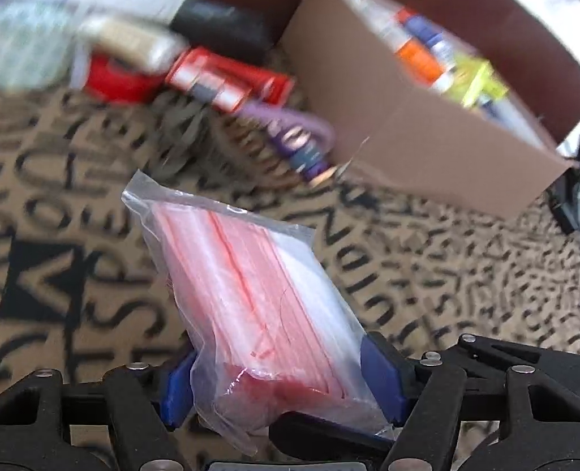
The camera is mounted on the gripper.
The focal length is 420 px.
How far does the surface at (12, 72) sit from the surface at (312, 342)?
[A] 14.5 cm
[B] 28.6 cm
B
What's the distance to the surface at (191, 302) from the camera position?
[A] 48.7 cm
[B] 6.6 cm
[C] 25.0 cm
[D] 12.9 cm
D
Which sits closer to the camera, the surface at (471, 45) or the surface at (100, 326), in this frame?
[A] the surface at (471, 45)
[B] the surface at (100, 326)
B
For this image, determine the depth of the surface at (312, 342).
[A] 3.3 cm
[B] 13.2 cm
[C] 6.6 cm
B
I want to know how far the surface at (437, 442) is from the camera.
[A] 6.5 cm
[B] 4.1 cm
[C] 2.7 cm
A
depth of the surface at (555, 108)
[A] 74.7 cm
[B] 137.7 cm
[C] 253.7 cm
A
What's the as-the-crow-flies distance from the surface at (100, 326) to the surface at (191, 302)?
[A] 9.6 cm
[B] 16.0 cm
A
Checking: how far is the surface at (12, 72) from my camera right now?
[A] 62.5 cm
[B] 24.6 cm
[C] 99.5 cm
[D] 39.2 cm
B
